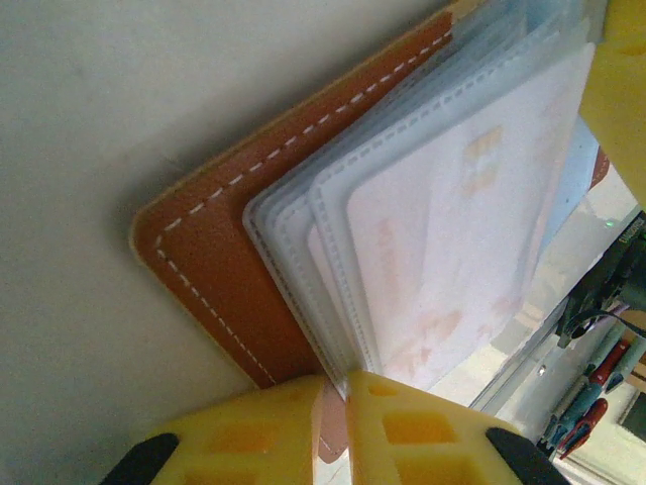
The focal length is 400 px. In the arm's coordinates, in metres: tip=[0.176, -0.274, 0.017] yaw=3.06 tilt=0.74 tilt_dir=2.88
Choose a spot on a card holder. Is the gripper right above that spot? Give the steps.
Card holder: at (217, 273)
Spot straight below the gripper: (330, 389)
Error right in the picture: about -0.021 m
Error up in the picture: about 0.043 m
Picture right, in the arm's axes = (cos(yaw), sin(yaw)) = (cos(3.06), sin(3.06)) = (-0.997, 0.082)
Picture up, in the arm's axes = (-sin(yaw), cos(yaw)) = (-0.082, -0.997)
Move = error right * picture right + error up * picture up = -0.021 * (-0.997, 0.082) + 0.043 * (-0.082, -0.997) = (0.017, -0.045) m
Target = tip + move = (0.176, -0.274) + (0.017, -0.045) = (0.193, -0.319) m
Length of the move = sqrt(0.017^2 + (-0.045)^2) = 0.048 m
Lined up (within 0.02 m)? 0.048 >= 0.02, so no
